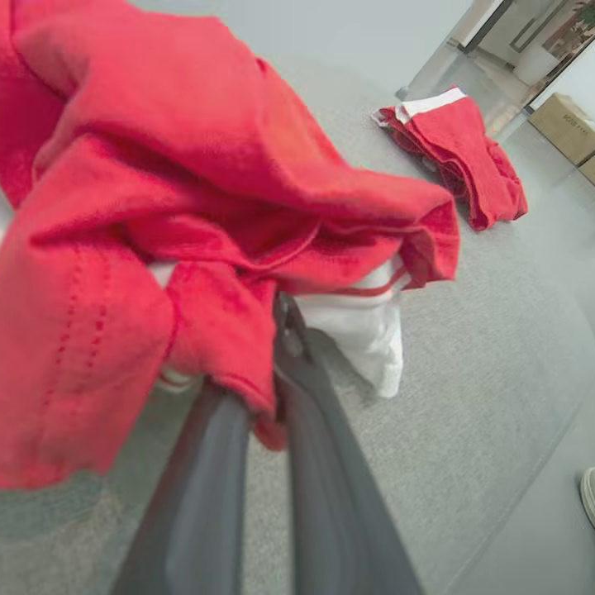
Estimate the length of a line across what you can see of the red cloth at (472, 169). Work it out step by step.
Physical size ~ 13.4 cm
Endpoints: (427, 111), (511, 219)
Size in the image = sqrt((511 - 427)**2 + (219 - 111)**2) = 137 px
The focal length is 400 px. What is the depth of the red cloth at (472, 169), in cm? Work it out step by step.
Depth = focal length * physical size / size in the image = 400 * 13.4 / 137 = 39.1 cm
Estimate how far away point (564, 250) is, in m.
1.661
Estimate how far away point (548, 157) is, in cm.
265.9
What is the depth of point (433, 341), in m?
0.248
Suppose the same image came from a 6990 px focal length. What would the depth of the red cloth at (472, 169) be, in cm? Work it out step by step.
Depth = focal length * physical size / size in the image = 6990 * 13.4 / 137 = 683.7 cm
